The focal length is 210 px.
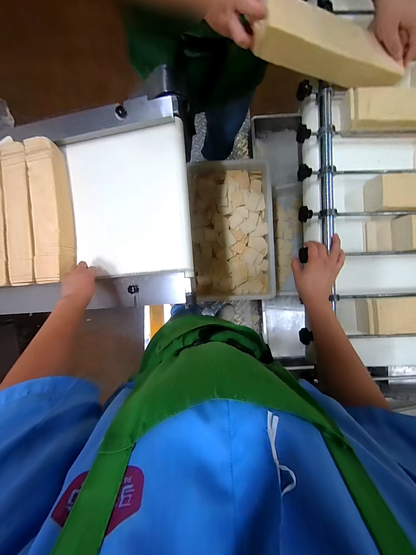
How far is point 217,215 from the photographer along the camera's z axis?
1.00 metres

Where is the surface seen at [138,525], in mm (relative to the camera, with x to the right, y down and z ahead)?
(-46, 163, 140)

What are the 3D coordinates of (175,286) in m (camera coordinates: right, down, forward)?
(-0.085, 0.024, 0.552)

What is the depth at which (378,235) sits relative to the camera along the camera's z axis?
500mm

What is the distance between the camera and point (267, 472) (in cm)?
16.9

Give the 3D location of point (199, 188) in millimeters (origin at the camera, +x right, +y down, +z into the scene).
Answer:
(-41, -414, 985)

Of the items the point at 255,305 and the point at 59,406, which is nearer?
the point at 59,406

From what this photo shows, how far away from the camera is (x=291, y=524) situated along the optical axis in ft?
0.48

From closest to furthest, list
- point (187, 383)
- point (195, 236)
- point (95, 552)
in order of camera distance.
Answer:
point (95, 552) < point (187, 383) < point (195, 236)

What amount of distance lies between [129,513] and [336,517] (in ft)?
0.48

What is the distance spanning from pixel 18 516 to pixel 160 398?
124 mm

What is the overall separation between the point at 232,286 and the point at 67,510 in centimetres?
93.9

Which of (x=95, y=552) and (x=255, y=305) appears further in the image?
(x=255, y=305)

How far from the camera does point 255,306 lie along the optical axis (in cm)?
141.1

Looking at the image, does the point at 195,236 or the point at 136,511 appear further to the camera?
the point at 195,236

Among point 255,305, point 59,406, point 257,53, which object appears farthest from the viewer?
point 255,305

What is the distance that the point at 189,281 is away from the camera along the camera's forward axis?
1.814 ft

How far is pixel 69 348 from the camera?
423 millimetres

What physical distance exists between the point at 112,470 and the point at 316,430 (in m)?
0.18

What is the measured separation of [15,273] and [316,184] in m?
0.82

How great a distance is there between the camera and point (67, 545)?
0.13m

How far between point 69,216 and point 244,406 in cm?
64.2

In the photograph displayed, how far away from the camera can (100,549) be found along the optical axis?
13.3 centimetres
